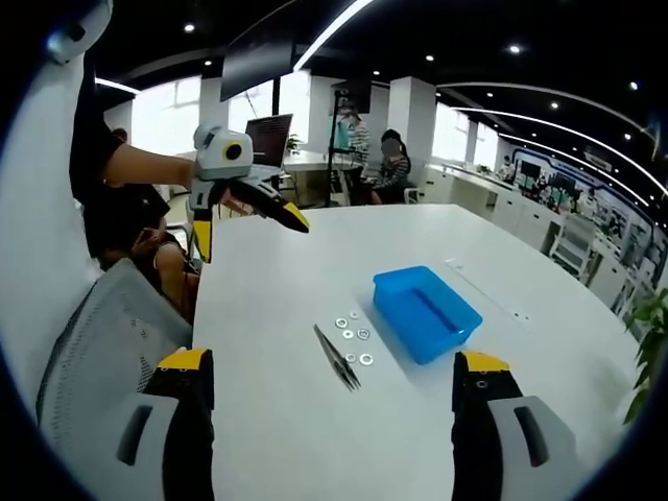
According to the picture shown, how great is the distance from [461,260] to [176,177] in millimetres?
673

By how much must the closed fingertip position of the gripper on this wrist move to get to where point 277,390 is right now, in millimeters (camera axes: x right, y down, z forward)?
(-75, 105, 101)

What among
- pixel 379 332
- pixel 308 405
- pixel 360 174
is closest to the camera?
pixel 308 405

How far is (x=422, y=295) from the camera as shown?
40.2 cm

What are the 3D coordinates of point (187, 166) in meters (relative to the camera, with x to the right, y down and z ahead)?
(-0.227, -0.136, 0.263)

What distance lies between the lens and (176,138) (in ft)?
9.796

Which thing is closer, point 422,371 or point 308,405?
point 308,405

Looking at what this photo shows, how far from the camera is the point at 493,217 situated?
6.886 feet

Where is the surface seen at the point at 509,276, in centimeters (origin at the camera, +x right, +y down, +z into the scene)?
(49.6, 6.1, 48.0)

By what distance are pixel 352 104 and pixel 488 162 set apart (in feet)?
18.629

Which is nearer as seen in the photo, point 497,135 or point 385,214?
point 385,214

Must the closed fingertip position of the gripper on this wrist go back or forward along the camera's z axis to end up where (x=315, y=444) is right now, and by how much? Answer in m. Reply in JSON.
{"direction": "forward", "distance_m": 0.045}

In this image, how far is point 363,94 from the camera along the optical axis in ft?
4.812

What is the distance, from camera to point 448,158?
4539 mm

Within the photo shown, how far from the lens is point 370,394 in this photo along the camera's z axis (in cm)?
23.2

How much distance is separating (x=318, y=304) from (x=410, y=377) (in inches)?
7.70

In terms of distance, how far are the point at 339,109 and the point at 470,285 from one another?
1888 millimetres

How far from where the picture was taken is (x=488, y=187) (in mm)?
2317

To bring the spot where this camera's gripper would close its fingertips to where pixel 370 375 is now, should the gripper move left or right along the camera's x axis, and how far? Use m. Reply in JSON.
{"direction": "right", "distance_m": 0.042}

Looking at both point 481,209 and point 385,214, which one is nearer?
point 385,214

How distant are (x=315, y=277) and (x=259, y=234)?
251 mm

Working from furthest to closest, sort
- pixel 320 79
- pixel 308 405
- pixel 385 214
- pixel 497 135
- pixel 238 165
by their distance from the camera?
pixel 497 135 > pixel 320 79 > pixel 385 214 > pixel 238 165 > pixel 308 405

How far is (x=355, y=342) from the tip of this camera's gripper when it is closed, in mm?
194

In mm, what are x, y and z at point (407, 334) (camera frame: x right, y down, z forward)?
(104, 115, 292)

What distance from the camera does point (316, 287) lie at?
0.413 m

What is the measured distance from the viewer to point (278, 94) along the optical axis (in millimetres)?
755

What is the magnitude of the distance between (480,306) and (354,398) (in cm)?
32.4
